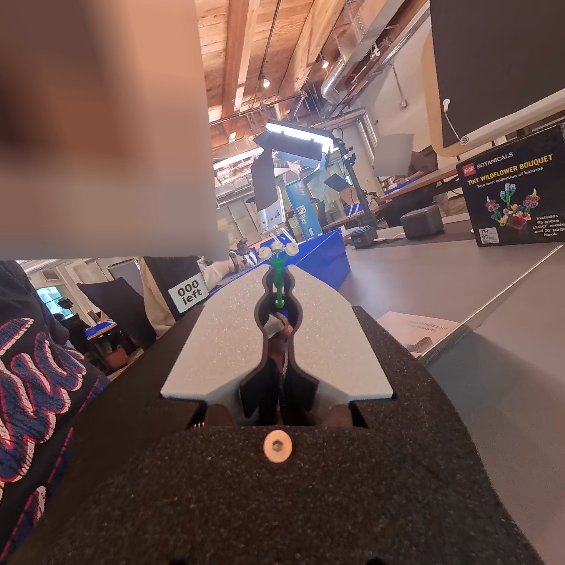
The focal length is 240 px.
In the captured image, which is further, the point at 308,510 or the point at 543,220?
the point at 543,220

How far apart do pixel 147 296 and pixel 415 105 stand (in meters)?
5.692

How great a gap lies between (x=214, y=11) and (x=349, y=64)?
76.33 inches

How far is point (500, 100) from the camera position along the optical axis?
0.360m

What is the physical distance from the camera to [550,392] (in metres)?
0.143

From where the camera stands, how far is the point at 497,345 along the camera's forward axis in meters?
0.192

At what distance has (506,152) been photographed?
0.294 m

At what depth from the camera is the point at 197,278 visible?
0.260 meters

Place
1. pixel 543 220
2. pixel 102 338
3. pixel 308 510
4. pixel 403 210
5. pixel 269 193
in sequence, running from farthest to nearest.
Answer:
pixel 102 338 → pixel 403 210 → pixel 269 193 → pixel 543 220 → pixel 308 510

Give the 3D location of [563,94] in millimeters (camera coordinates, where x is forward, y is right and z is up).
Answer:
(295, 350, 234)

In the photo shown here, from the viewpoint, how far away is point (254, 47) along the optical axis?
349.8 cm

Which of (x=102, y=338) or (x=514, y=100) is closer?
(x=514, y=100)

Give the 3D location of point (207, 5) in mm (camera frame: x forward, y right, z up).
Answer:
(2633, -838, 3074)

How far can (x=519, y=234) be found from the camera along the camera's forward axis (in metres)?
0.322

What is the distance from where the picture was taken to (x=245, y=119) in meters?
4.948

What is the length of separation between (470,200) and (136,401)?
46.2 centimetres

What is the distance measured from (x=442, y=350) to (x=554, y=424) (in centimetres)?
8.4
